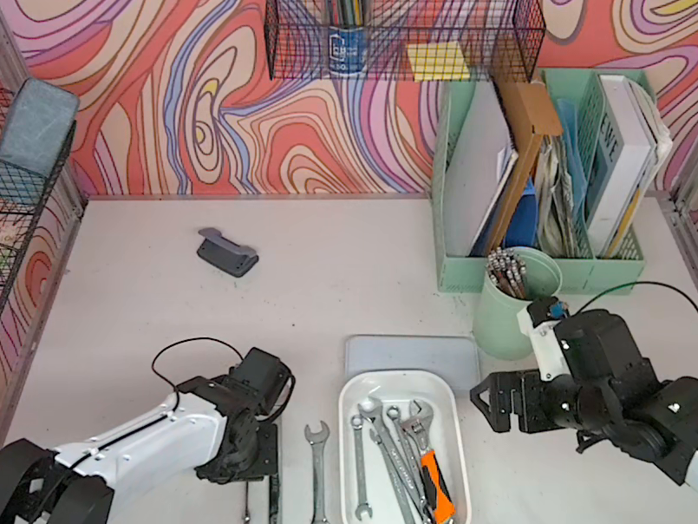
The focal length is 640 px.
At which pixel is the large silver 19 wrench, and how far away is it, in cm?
(372, 410), 93.5 cm
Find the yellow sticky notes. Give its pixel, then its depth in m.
(445, 59), 0.927 m
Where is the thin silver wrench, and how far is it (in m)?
(356, 420), 0.930 m
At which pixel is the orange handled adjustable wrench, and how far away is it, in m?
(444, 521), 0.820 m
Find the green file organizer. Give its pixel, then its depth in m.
(569, 165), 0.953 m
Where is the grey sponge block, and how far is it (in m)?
(42, 117), 0.823 m
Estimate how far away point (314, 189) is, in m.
1.252
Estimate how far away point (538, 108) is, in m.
0.868
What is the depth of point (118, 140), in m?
1.158
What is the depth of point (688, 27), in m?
0.998
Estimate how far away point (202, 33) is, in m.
1.008
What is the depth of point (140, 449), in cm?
52.9
